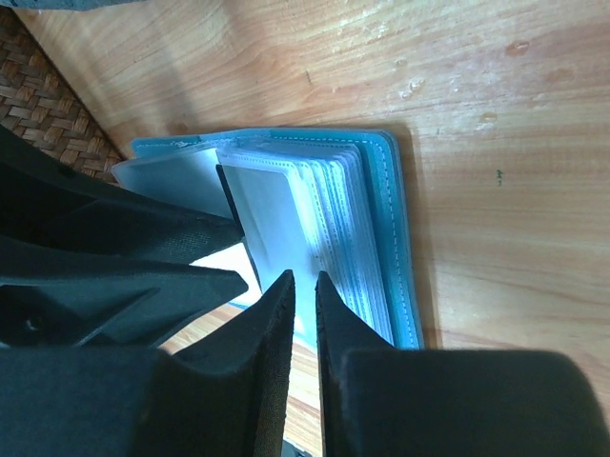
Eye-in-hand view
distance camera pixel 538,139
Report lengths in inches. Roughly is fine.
4
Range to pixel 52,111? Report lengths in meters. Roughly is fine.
0.28
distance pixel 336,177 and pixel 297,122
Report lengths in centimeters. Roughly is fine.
4
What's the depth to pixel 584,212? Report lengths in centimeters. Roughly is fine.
10
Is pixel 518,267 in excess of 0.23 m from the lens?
Nope.
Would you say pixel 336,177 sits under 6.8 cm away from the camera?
Nope.
